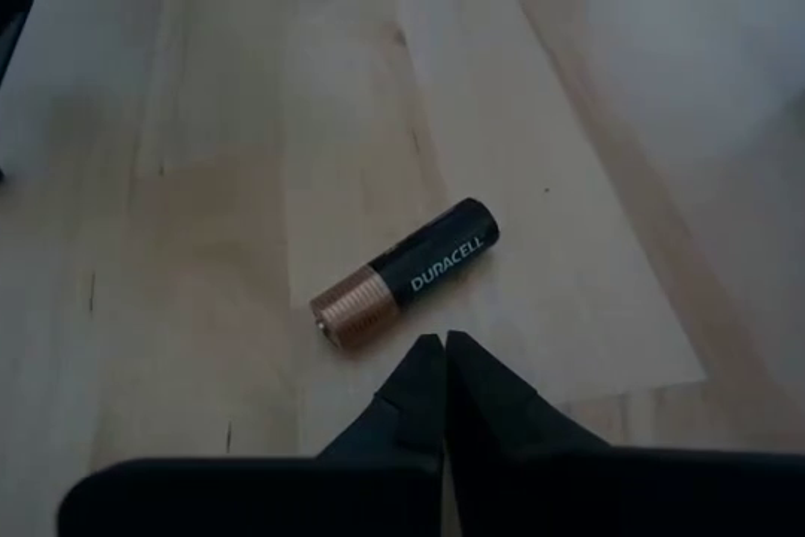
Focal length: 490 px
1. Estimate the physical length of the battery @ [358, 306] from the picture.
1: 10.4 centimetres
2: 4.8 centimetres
2
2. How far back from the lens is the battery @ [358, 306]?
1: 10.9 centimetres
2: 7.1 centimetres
1
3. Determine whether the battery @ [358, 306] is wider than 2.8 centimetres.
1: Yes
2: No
2
